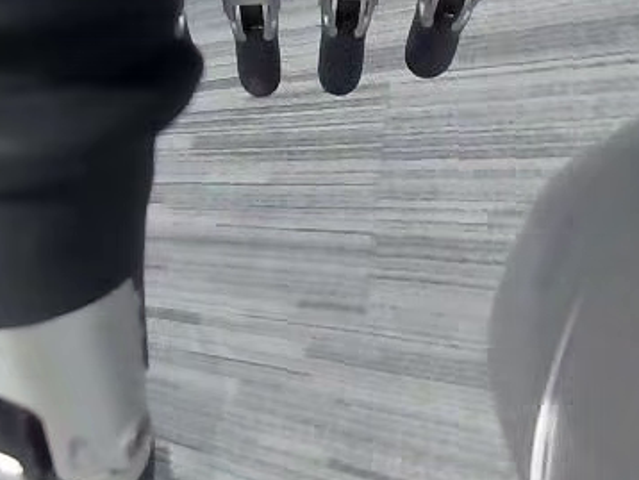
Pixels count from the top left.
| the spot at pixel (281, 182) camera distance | 75.1 cm |
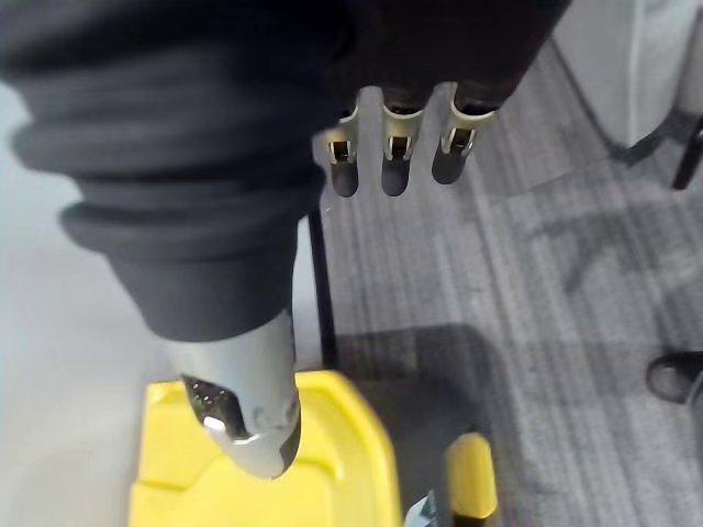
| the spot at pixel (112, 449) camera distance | 41.2 cm |
